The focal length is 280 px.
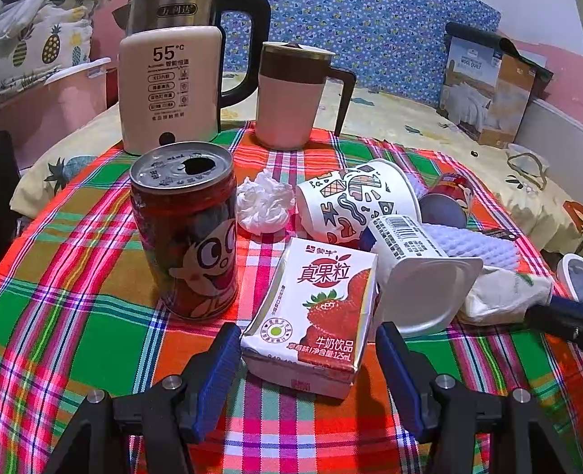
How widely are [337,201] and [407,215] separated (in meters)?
0.05

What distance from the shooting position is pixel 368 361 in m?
0.14

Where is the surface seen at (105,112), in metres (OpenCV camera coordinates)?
(-0.614, -0.413, 0.693)

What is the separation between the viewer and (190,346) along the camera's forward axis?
0.14 m

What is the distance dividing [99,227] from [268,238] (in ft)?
0.48

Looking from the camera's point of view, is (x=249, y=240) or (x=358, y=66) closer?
(x=249, y=240)

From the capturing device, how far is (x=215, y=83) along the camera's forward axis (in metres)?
0.32

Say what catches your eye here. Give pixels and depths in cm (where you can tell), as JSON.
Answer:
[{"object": "pink mug", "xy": [296, 96], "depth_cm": 29.9}, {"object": "kettle", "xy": [170, 83], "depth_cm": 25.9}, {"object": "plaid tablecloth", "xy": [66, 322]}, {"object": "patterned paper cup", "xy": [355, 200], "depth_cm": 18.8}, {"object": "yogurt cup", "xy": [418, 273], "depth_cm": 12.7}, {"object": "strawberry milk carton", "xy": [314, 313], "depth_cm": 11.9}]

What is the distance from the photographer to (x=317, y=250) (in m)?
0.15

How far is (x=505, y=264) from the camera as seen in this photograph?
0.18m

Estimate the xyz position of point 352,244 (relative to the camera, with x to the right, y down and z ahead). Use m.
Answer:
(0.044, 0.005, 0.199)

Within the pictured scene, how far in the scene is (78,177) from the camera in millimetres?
252

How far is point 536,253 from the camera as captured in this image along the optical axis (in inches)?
9.77

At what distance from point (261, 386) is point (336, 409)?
3.9 cm

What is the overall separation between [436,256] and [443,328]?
0.06m

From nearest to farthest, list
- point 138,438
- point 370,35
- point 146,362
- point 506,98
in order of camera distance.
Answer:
point 138,438 → point 146,362 → point 506,98 → point 370,35

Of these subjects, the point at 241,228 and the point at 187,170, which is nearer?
the point at 187,170

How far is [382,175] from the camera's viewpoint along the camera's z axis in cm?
19.8
